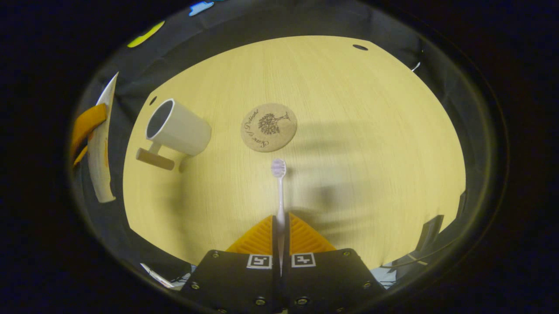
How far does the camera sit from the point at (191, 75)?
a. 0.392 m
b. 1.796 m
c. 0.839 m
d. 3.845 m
a
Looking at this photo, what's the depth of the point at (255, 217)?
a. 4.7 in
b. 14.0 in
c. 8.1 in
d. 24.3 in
c
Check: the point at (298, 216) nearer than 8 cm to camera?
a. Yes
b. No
b
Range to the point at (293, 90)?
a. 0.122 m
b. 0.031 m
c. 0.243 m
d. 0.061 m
c
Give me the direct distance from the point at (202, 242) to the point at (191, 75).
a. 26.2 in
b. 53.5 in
a
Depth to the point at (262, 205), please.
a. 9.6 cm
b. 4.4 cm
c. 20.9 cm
c
